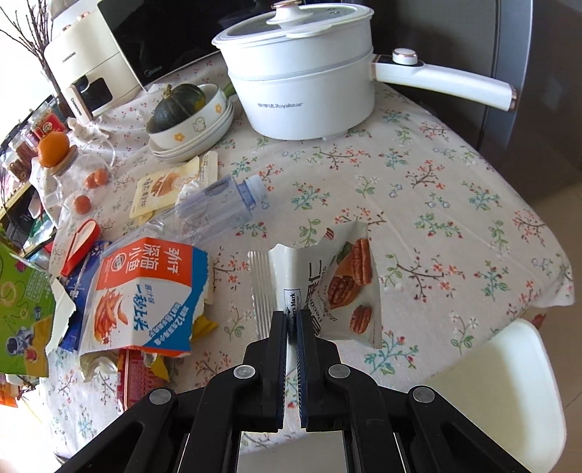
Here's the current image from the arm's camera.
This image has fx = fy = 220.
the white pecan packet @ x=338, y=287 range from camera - 5.1 inches.
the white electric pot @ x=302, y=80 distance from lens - 10.9 inches.
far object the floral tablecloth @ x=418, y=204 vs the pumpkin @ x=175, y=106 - The pumpkin.
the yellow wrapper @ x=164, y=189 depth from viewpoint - 14.6 inches.
